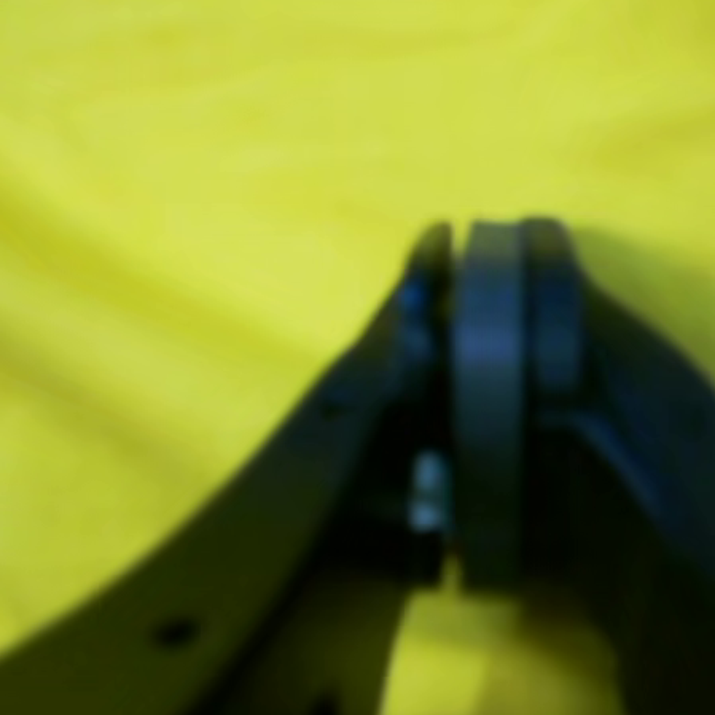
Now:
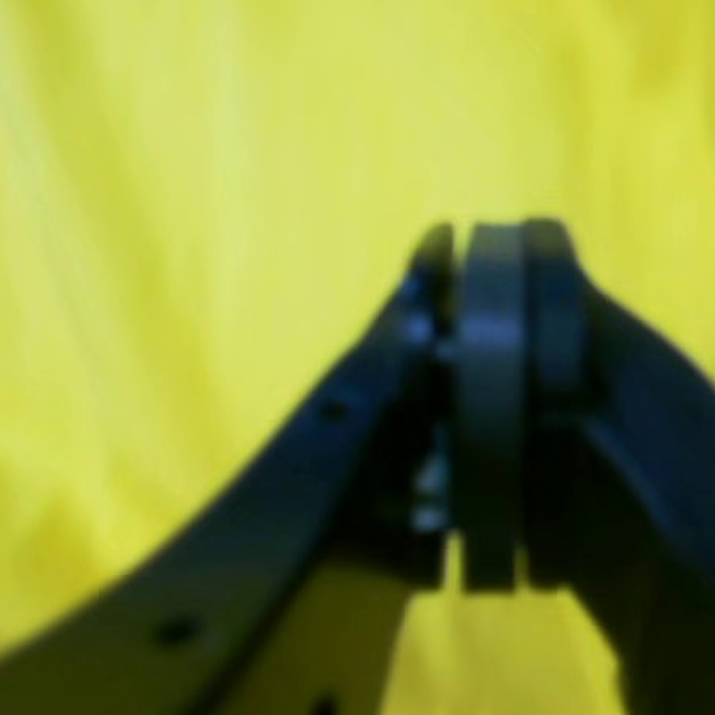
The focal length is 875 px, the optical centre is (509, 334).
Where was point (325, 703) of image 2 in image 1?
on the gripper
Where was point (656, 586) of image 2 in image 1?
on the gripper
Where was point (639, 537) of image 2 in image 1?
on the gripper
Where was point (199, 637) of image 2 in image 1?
on the gripper
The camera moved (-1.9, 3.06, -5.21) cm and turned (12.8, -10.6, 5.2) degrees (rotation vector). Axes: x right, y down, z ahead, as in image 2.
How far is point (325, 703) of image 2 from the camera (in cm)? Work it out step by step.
In image 1: it moves with the camera, so can't triangulate
Depth ≈ 7.4 cm
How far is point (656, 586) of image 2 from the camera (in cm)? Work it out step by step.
In image 1: it moves with the camera, so can't triangulate
Depth ≈ 7.4 cm
